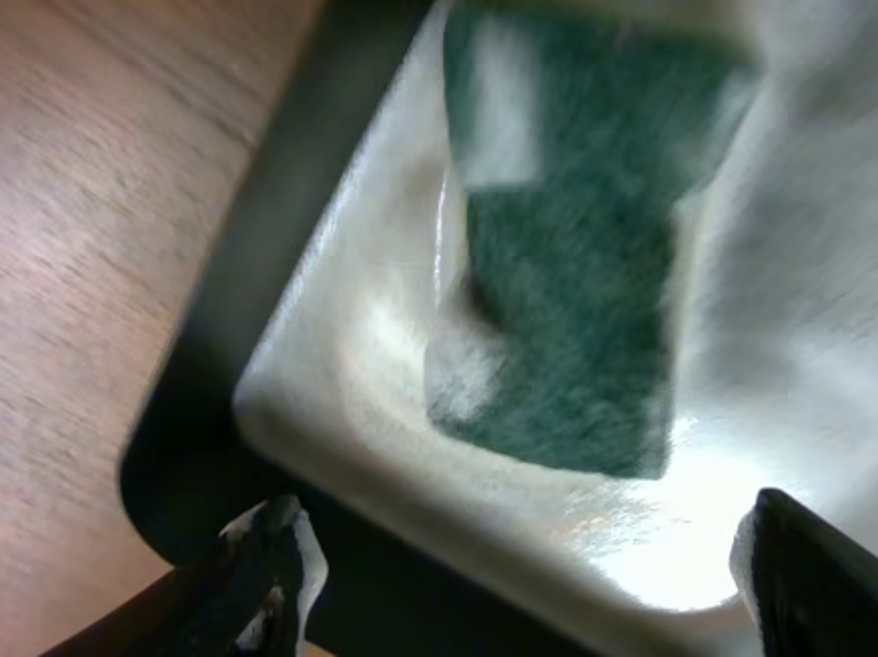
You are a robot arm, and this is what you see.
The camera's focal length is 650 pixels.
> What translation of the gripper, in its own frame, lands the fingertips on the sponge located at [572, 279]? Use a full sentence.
Getting the fingertips onto the sponge located at [572, 279] requires moving 0.3 inches to the right, 0.9 inches up and 1.6 inches forward.
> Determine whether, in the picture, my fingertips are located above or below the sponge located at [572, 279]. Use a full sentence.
The fingertips appear below the sponge located at [572, 279] in the picture.
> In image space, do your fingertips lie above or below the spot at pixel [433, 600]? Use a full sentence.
The fingertips appear above the spot at pixel [433, 600] in the photo.
